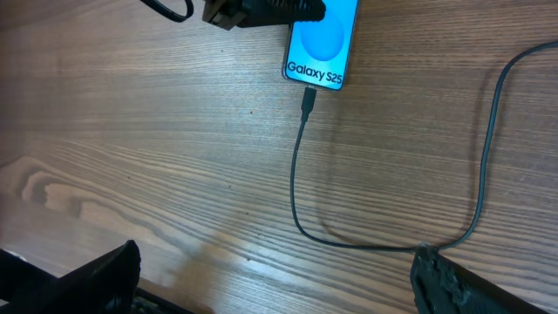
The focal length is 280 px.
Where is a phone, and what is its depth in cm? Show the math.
Position in the image: (316, 57)
Opposite edges: (290, 35), (350, 46)
Apparent size = √((350 − 290)² + (46 − 35)²) = 61 px
Actual size ≈ 6.4 cm
Distance = focal length × actual size ÷ apparent size = 280 × 6.4 ÷ 61 = 29.4 cm
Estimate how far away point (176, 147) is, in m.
0.417
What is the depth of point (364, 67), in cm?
29.6
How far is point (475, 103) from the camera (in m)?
0.255
